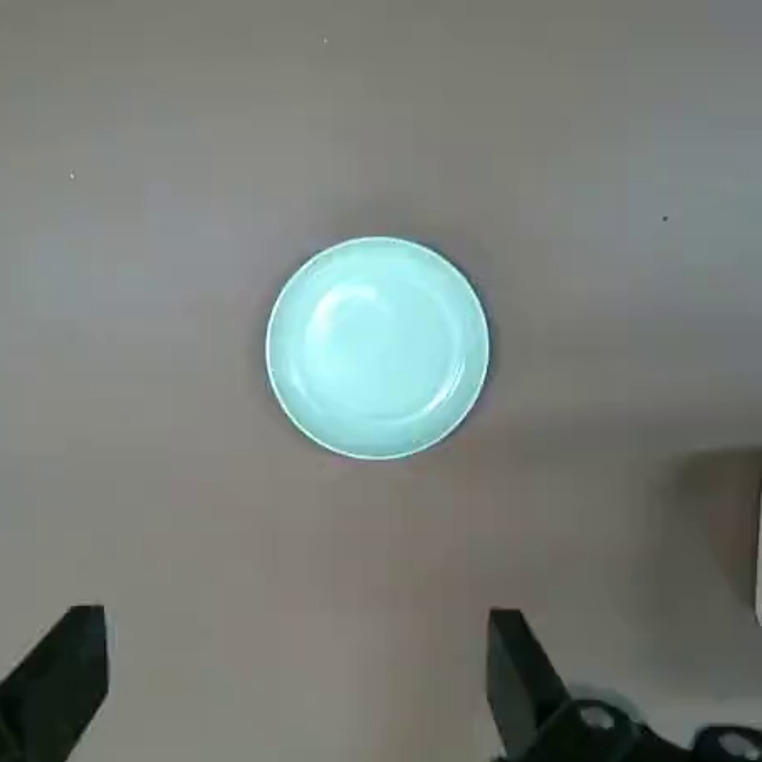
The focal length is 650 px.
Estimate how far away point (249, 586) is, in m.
0.652
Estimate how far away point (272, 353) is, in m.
0.590
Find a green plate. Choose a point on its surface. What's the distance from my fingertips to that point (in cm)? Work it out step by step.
Where the fingertips would meet: at (300, 618), depth ≈ 15.6 cm
Green plate: at (378, 331), depth ≈ 59.4 cm
Ahead = object depth − fingertip depth = 59.4 − 15.6 = 43.8 cm
Right of the fingertips ≈ 4.8 cm
Down from the fingertips ≈ -11.9 cm
Total distance = √(ahead² + right² + down²) = √(43.8² + 4.8² + (-11.9)²) = 45.6 cm
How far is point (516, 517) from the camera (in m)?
0.624
